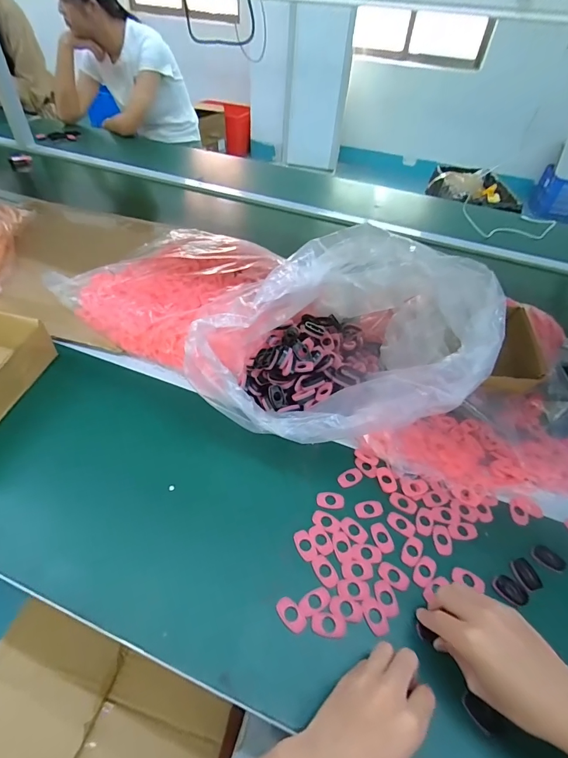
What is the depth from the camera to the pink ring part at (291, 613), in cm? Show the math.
Edge pixels: (281, 598), (301, 632)
Actual size across the view ≈ 3.9 cm
Apparent size = √((301 − 281)² + (632 − 598)²) = 39 px
Focal length ≈ 370 px
Distance from the camera = focal length × actual size / apparent size = 370 × 3.9 / 39 = 37.0 cm
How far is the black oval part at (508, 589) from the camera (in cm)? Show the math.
Edge pixels: (495, 577), (526, 604)
Actual size across the view ≈ 4.3 cm
Apparent size = √((526 − 495)² + (604 − 577)²) = 41 px
Distance from the camera = focal length × actual size / apparent size = 370 × 4.3 / 41 = 38.8 cm
